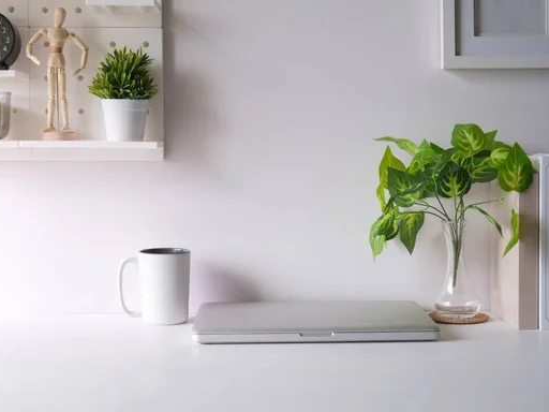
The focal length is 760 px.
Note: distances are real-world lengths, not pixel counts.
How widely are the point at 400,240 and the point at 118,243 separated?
1.72ft

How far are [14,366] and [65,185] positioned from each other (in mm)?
430

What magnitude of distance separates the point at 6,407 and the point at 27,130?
63cm

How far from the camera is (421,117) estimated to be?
4.64ft

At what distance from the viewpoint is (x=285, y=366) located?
1.04m

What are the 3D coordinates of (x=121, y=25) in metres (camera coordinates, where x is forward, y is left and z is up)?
(1.37, 0.28, 0.33)

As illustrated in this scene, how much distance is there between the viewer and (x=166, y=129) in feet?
4.56

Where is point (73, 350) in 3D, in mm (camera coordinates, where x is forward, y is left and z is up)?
(1139, 303, -217)

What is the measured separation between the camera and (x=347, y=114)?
1.41m

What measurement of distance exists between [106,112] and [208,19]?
10.3 inches

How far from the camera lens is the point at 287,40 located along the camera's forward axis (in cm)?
139

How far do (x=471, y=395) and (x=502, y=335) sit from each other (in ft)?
1.12

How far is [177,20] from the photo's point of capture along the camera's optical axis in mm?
1383

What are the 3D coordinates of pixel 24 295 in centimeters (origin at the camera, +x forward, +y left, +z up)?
(140, 46, -17)

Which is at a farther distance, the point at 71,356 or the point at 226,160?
the point at 226,160

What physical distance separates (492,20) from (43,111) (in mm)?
839

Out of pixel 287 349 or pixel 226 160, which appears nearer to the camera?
pixel 287 349

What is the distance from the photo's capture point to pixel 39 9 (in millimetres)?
1360

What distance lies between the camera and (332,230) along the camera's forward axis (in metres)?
1.42

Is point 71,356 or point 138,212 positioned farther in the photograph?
point 138,212

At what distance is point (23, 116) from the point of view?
136 cm
